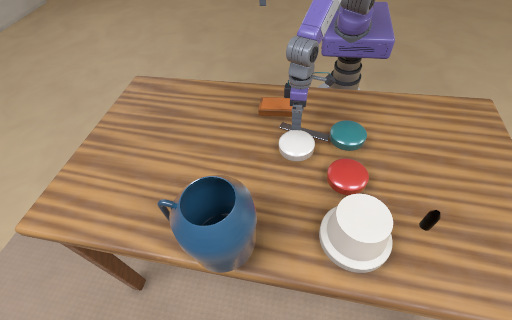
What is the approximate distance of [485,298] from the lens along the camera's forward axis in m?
0.624

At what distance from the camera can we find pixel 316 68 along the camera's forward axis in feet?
8.428

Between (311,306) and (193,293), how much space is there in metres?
0.586

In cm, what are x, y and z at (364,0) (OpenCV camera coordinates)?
(40.1, -58.9, 101.7)

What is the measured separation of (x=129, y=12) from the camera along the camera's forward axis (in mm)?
3682

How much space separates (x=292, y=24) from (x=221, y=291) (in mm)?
2883

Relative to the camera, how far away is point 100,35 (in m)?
3.317

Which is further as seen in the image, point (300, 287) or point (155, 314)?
point (155, 314)

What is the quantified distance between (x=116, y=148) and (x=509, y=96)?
9.103ft

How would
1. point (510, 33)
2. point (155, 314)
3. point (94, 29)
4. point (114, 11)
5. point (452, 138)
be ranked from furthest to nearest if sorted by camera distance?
point (114, 11) → point (94, 29) → point (510, 33) → point (155, 314) → point (452, 138)

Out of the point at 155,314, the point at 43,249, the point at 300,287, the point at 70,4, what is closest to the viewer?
the point at 300,287

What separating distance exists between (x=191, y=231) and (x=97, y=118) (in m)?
2.217

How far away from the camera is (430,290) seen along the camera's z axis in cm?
64.2

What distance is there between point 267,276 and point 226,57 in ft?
8.271

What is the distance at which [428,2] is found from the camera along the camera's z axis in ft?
10.639

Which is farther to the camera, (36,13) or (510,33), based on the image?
(36,13)

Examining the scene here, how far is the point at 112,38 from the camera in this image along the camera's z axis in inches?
127.76

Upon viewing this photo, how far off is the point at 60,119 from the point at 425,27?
3.652 meters

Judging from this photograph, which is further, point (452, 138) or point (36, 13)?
point (36, 13)

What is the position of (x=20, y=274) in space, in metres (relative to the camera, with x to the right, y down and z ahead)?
(-1.298, 0.631, 1.518)

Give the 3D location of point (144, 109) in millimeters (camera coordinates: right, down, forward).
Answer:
(-460, -208, 1136)

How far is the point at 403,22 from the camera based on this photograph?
2.990m

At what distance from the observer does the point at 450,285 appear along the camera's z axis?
645mm
